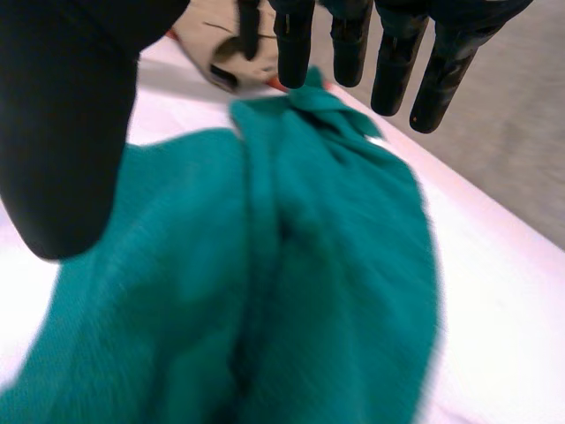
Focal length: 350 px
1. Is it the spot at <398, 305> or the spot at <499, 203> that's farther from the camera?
the spot at <499, 203>
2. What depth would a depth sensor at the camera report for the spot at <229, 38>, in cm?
48.3 cm
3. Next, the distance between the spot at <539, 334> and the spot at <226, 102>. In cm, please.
41.7 cm
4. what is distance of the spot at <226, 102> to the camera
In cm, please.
44.4 cm
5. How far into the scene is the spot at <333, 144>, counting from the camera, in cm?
41.3 cm
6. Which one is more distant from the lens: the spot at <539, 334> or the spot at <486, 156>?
the spot at <486, 156>
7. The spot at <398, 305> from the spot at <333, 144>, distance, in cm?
22.1 cm
